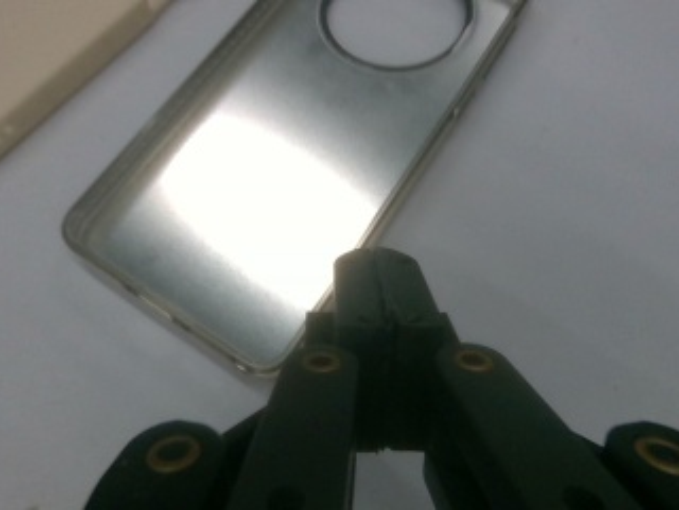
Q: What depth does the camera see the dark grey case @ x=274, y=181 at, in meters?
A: about 0.143 meters
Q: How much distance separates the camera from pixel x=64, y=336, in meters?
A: about 0.129 meters
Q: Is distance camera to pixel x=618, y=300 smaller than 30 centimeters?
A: yes
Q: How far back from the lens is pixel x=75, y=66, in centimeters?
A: about 15.4 centimeters
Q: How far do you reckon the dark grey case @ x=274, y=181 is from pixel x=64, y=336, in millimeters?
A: about 75 millimeters
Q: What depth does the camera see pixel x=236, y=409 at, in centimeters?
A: about 12.1 centimeters
